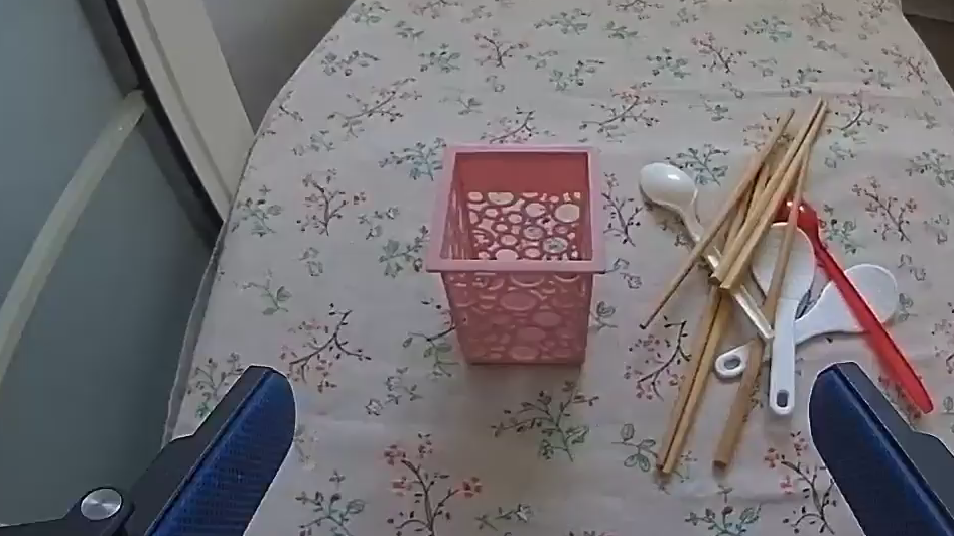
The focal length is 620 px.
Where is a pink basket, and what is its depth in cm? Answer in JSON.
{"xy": [526, 294], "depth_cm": 28.0}
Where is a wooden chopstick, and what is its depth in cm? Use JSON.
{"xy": [755, 167], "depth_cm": 42.2}
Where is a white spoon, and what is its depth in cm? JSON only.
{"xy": [828, 317], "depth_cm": 35.0}
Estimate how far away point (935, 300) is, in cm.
35.6
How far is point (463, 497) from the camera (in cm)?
28.4
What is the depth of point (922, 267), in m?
0.374
